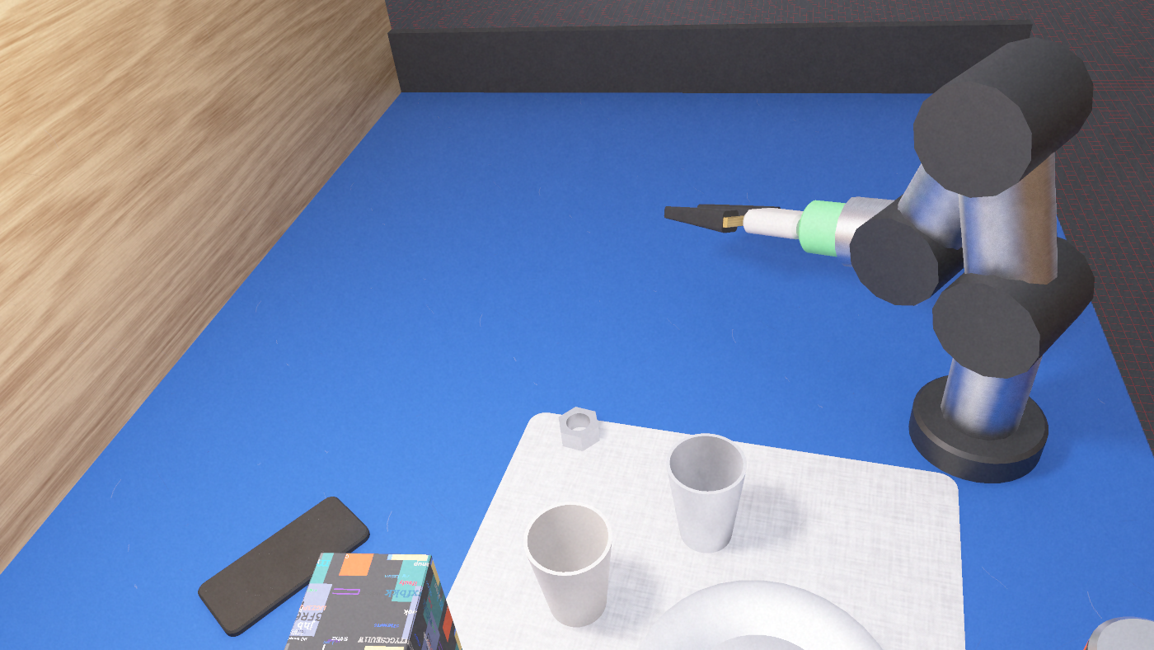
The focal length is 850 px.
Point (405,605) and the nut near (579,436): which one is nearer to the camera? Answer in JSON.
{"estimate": "point (405,605)"}
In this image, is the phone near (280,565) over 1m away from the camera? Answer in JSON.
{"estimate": false}
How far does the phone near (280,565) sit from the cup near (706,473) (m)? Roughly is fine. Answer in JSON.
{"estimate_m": 0.40}
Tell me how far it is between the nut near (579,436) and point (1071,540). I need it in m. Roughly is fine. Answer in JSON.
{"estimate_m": 0.45}
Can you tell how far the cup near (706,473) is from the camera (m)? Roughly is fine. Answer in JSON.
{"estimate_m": 0.76}
